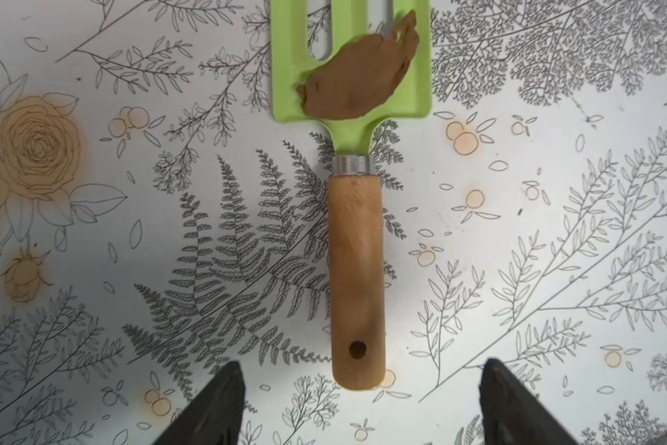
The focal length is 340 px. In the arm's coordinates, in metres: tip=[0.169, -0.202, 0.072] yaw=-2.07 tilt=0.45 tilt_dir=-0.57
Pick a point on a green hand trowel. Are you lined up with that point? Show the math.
Green hand trowel: pixel (355, 200)
Going straight down, the gripper lands at: (355, 319)
Offset right in the picture ≈ 0.001 m
Offset up in the picture ≈ 0.044 m
Picture right, in the arm's axes = (cos(yaw), sin(yaw)) = (cos(-2.07), sin(-2.07)) = (-0.479, -0.878)
Picture up, in the arm's axes = (-sin(yaw), cos(yaw)) = (0.878, -0.479)
Move = offset right × picture right + offset up × picture up = 0.001 × (-0.479, -0.878) + 0.044 × (0.878, -0.479) = (0.038, -0.022) m
Goal = tip + move = (0.169, -0.202) + (0.038, -0.022) = (0.207, -0.224) m
Distance to move = √(0.038² + (-0.022)²) = 0.044 m
Lined up (within 0.02 m)? 0.044 ≥ 0.02, so no
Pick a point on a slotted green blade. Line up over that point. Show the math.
Slotted green blade: pixel (292, 61)
Going straight down, the gripper lands at: (355, 319)
Offset right in the picture ≈ -0.026 m
Offset up in the picture ≈ 0.101 m
Picture right, in the arm's axes = (cos(yaw), sin(yaw)) = (cos(-2.07), sin(-2.07)) = (-0.479, -0.878)
Picture up, in the arm's axes = (-sin(yaw), cos(yaw)) = (0.878, -0.479)
Move = offset right × picture right + offset up × picture up = -0.026 × (-0.479, -0.878) + 0.101 × (0.878, -0.479) = (0.101, -0.026) m
Goal = tip + move = (0.169, -0.202) + (0.101, -0.026) = (0.270, -0.228) m
Distance to move = √(0.101² + (-0.026)²) = 0.104 m
Lined up before the move (within 0.02 m)? 0.104 ≥ 0.02, so no
